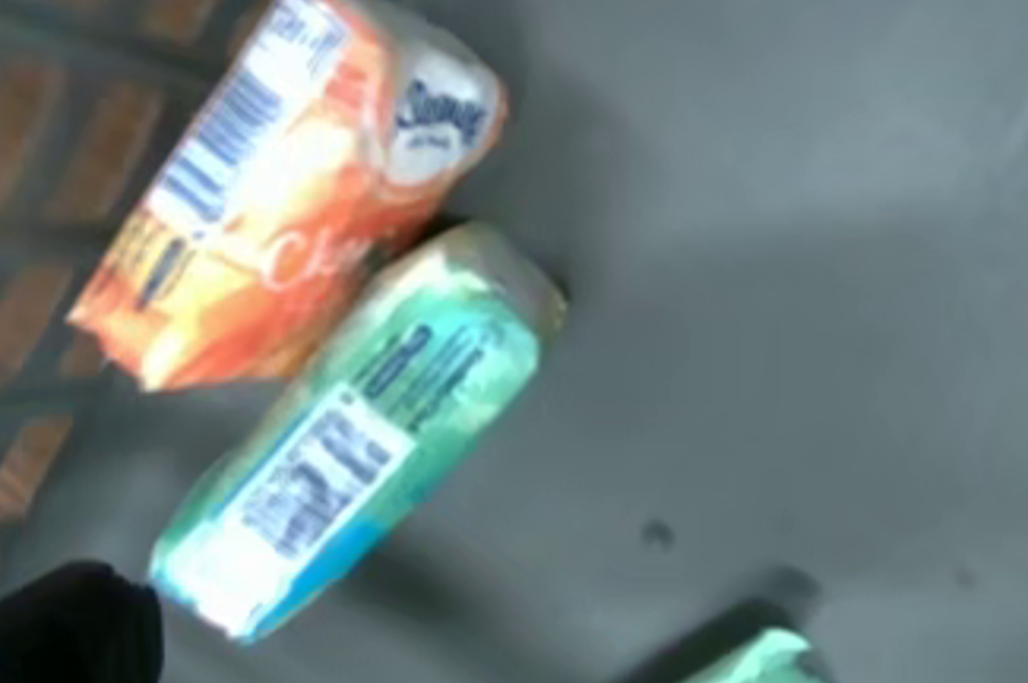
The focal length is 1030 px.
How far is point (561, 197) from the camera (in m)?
0.215
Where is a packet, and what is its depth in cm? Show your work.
Location: (352, 115)
Endpoints: (167, 387), (420, 19)
Size in pixels = √((420 - 167)² + (387 - 19)²) = 447 px
True size ≈ 7.7 cm
Depth = focal length × true size / size in pixels = 1030 × 7.7 / 447 = 17.7 cm
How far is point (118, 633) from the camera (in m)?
0.094
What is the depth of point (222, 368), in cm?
18.5
